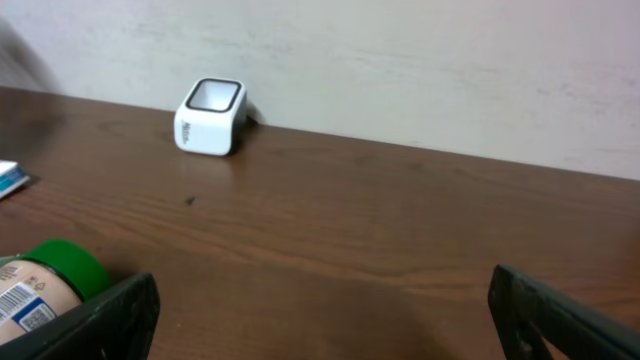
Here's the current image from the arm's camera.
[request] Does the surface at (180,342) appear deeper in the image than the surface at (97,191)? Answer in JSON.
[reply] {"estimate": false}
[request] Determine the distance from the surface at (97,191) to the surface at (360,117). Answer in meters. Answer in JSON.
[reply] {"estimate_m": 0.421}
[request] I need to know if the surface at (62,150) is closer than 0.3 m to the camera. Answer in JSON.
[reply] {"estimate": false}
